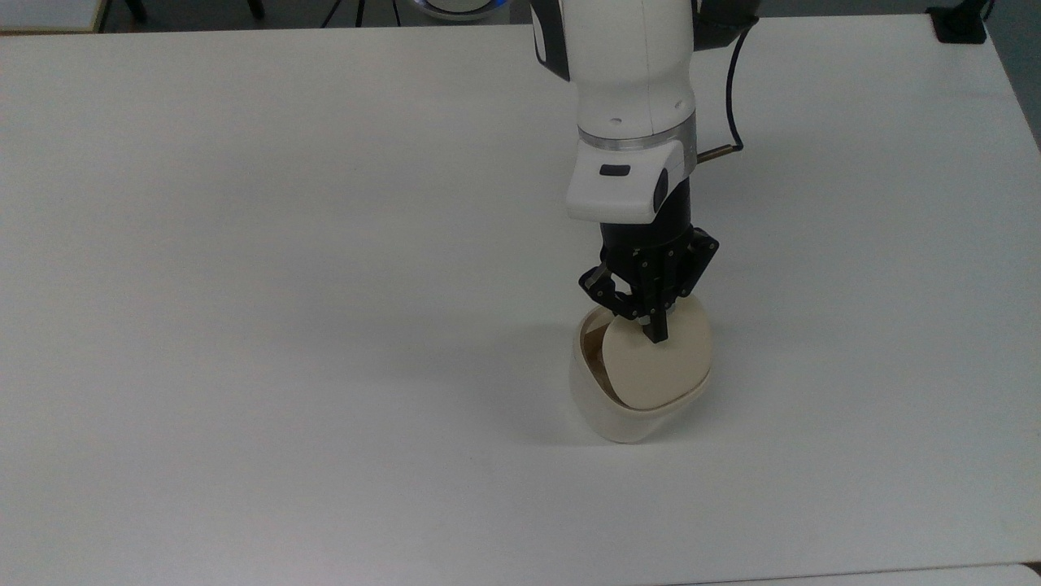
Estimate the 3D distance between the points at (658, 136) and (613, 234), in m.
0.099
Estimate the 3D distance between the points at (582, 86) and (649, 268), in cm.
16.9
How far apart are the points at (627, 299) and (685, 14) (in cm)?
25.6
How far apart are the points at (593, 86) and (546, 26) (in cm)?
6.9
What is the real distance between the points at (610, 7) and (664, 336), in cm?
31.6
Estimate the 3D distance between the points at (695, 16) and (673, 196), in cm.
13.6
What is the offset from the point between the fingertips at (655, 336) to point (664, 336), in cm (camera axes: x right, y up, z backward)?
0.6, 0.1, 1.2
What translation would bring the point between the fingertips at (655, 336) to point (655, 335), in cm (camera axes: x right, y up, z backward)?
-0.2, 0.2, 1.6
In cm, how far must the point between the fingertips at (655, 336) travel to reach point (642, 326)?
2.4
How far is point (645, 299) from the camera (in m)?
0.628
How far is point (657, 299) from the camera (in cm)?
65.2
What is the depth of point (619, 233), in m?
0.575
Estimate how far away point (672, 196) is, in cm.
55.2
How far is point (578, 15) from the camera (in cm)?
47.3
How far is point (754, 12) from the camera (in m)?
0.567
